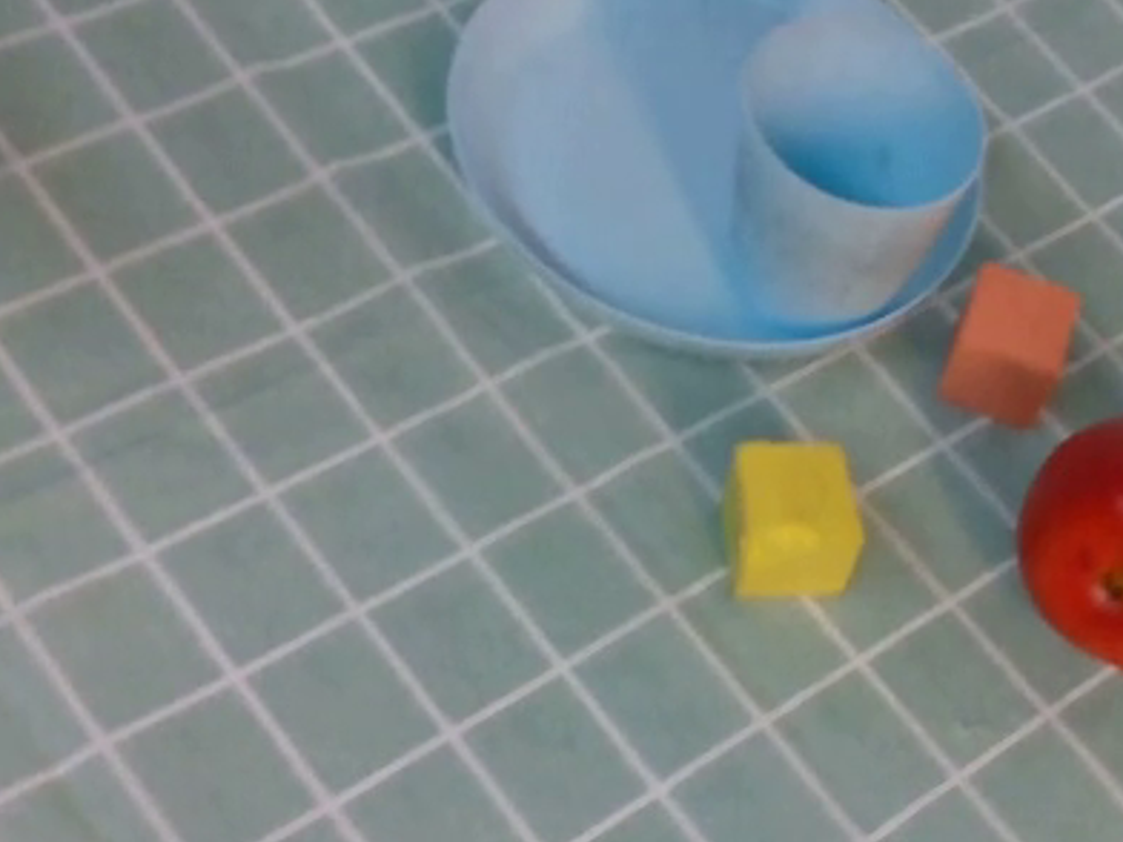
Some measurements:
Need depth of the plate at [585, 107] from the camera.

Relative to the camera, the plate at [585, 107] sits at a depth of 61.7 centimetres.

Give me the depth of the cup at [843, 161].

Relative to the camera, the cup at [843, 161] sits at a depth of 58.9 centimetres.

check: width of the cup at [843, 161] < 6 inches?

yes

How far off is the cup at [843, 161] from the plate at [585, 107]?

The distance from the plate at [585, 107] to the cup at [843, 161] is 9.8 centimetres.

